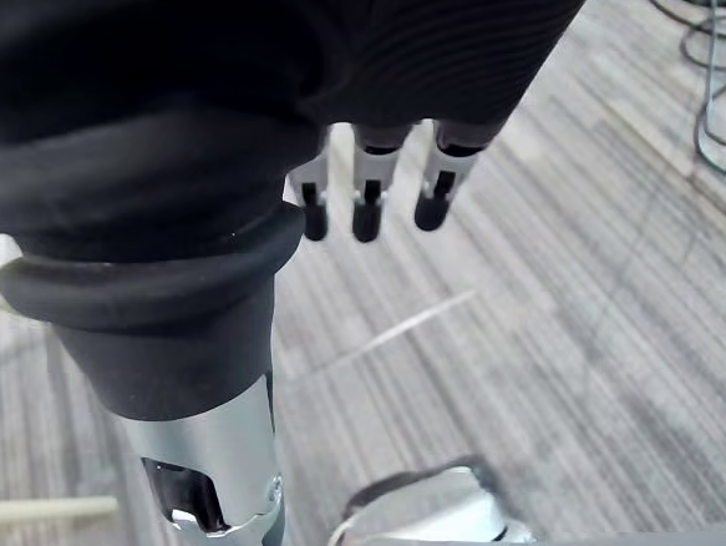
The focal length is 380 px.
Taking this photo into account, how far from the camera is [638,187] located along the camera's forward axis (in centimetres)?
62.5

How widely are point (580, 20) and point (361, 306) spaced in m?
0.749

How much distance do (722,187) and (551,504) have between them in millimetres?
541

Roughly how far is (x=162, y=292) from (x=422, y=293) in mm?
588

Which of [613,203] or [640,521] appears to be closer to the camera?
[640,521]

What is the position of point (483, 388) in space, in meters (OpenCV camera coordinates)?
(0.174, 0.168, 0.543)

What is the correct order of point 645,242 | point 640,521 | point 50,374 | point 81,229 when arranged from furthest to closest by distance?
point 50,374 > point 645,242 > point 640,521 > point 81,229

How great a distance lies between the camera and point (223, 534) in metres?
0.070

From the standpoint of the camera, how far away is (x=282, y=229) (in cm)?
6.3

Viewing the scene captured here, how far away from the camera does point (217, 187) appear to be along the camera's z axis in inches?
1.95

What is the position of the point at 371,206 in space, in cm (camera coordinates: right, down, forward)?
(0.4, -3.4, 19.7)

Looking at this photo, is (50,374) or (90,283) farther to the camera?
(50,374)

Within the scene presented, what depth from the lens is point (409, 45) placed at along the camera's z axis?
2.46 inches

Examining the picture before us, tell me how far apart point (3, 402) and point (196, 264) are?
1.017 m

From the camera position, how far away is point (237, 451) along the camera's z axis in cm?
6.8

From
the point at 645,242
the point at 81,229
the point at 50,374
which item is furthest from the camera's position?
the point at 50,374

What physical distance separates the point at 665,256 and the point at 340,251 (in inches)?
19.92

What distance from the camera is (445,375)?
1.838ft

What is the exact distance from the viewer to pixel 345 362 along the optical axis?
0.603 m

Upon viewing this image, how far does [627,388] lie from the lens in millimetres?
505

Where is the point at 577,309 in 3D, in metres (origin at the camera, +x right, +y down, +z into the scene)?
(0.317, 0.055, 0.564)

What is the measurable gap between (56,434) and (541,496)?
2.707ft

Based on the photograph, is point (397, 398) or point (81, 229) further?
point (397, 398)
